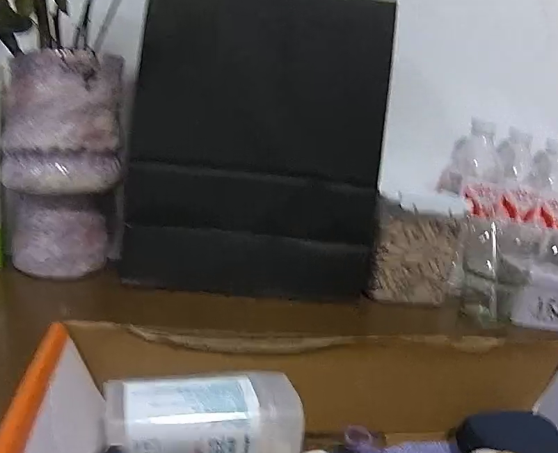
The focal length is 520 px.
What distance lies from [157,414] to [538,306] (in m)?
0.521

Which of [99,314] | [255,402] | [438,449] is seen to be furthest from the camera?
[99,314]

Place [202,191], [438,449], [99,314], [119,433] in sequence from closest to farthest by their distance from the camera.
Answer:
1. [119,433]
2. [438,449]
3. [99,314]
4. [202,191]

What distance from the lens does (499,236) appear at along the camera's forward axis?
59.9 centimetres

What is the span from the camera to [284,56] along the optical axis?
0.508m

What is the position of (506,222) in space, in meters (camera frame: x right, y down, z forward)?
(0.289, -0.015, 0.621)

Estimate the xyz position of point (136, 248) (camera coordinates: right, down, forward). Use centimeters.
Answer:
(-14.6, 2.1, 52.2)

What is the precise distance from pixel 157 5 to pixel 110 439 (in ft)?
1.435

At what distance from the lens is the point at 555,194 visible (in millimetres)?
643

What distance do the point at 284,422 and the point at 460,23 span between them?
1.956ft

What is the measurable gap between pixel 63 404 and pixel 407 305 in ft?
1.451

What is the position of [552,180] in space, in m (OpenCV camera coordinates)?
(0.374, -0.078, 0.646)

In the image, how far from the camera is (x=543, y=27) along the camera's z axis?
631mm

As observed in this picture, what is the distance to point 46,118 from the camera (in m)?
0.477

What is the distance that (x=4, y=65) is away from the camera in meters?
0.518

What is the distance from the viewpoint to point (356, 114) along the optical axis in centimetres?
52.1

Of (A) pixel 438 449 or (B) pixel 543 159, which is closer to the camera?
(A) pixel 438 449

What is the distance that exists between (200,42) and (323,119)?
145 mm

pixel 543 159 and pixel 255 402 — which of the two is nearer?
pixel 255 402

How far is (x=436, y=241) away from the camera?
563 mm

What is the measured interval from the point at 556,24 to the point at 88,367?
73.0 centimetres

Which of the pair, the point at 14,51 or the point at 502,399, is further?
the point at 14,51

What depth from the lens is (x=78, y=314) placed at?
0.442 m
